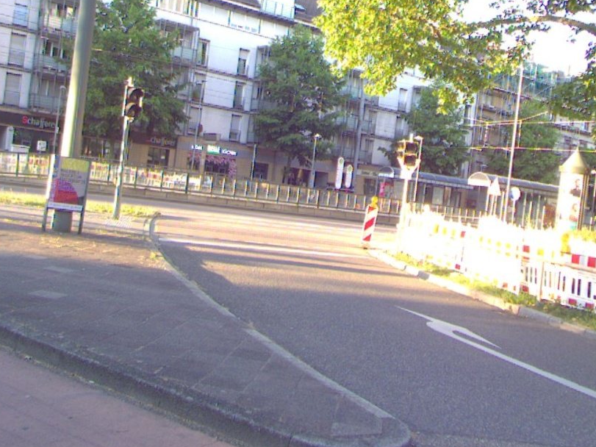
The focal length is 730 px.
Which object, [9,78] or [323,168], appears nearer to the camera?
[9,78]

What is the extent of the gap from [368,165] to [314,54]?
14.8 metres

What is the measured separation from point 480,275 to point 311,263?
352 centimetres

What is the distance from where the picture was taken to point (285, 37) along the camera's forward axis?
6037 cm

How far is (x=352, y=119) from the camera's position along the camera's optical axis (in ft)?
221

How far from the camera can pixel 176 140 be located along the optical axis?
59.3 metres

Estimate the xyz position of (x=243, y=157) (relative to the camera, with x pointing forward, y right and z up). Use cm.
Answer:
(6305, -472, 554)

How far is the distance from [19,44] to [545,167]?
52.0 m

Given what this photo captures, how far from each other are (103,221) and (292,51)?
4514 centimetres

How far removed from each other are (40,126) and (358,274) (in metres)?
44.7

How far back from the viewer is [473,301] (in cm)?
1274

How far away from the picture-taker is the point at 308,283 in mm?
11686

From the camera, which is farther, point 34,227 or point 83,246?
point 34,227

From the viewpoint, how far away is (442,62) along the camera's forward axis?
77.8 feet

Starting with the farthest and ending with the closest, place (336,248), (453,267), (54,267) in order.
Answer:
(336,248) → (453,267) → (54,267)

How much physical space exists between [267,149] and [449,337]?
54918 millimetres

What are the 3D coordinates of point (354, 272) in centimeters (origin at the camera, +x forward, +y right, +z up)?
(1463, 115, -93)

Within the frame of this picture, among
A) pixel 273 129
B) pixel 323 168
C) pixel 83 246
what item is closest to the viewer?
pixel 83 246

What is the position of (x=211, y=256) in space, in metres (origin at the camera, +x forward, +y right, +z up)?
(13.52, -1.59, -0.58)

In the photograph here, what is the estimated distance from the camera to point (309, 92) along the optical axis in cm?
5739

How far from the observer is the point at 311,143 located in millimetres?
58335

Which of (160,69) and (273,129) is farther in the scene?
(273,129)

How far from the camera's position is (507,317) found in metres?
11.4
